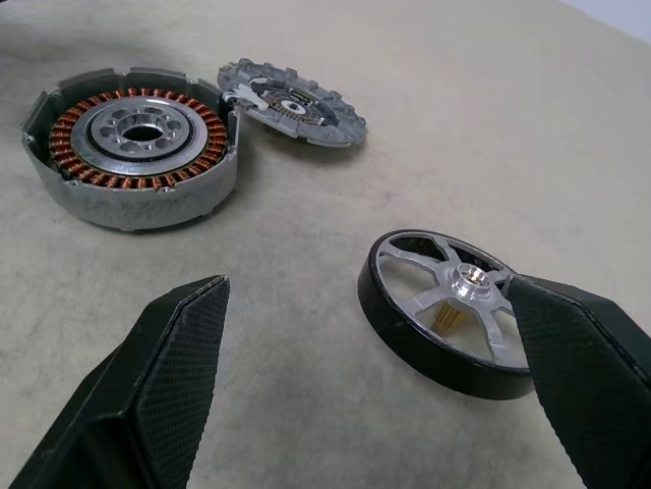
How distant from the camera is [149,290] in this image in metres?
0.15

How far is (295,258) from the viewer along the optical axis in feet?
0.57

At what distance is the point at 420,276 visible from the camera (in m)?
0.18

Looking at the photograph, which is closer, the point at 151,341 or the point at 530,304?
the point at 151,341

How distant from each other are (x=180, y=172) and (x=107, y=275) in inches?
1.96

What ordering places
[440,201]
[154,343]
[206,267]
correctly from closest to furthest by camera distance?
[154,343], [206,267], [440,201]

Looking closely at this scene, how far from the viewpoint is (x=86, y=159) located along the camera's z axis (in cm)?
16.1

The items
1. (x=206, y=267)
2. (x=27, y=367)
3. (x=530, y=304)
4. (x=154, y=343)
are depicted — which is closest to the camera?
(x=154, y=343)

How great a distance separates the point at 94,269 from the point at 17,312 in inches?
1.07

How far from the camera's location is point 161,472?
6.3 cm

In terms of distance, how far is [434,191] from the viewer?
228 mm

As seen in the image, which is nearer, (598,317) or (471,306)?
(598,317)

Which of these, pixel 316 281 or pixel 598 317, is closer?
pixel 598 317

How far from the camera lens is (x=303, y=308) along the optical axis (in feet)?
0.53

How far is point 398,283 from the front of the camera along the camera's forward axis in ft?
0.58

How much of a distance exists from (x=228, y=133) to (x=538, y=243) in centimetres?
17.4

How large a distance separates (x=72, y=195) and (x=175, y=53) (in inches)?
5.66

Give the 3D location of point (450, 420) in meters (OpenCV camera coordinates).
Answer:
(0.047, 0.063, 0.143)

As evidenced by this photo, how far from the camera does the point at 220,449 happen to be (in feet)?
0.40

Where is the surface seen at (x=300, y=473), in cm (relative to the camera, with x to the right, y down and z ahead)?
(-0.6, 7.0, 12.3)

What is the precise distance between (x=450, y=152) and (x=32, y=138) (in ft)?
0.72

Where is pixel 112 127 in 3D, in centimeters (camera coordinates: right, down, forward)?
(-9.1, -5.1, 17.4)

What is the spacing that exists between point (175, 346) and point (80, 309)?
0.306 ft
